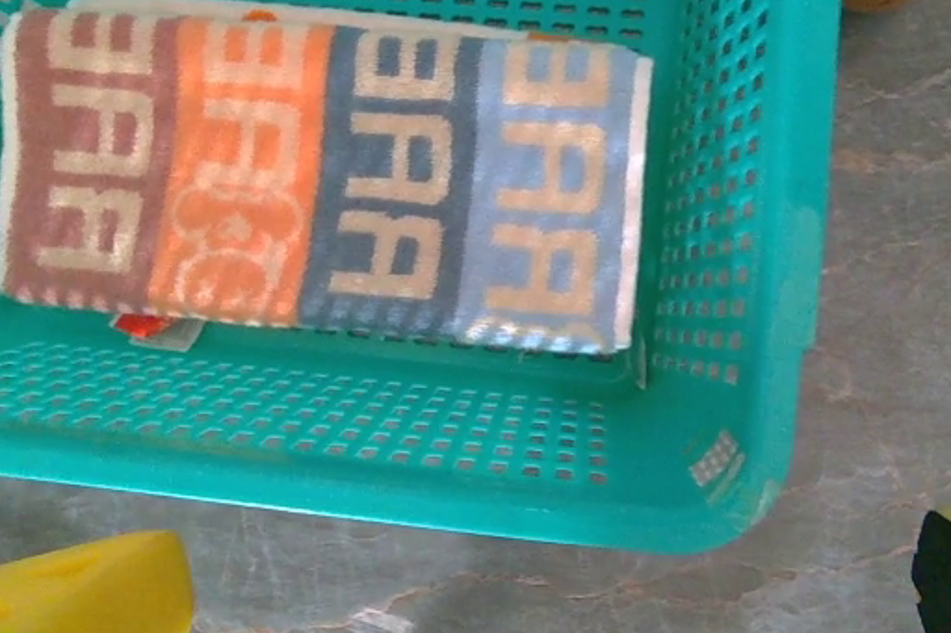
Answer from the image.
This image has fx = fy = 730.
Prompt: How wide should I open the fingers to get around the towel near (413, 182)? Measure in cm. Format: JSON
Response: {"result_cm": 12.2}

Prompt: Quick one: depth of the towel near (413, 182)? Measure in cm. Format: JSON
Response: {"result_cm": 28.8}

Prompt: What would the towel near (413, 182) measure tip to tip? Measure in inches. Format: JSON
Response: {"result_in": 10.1}

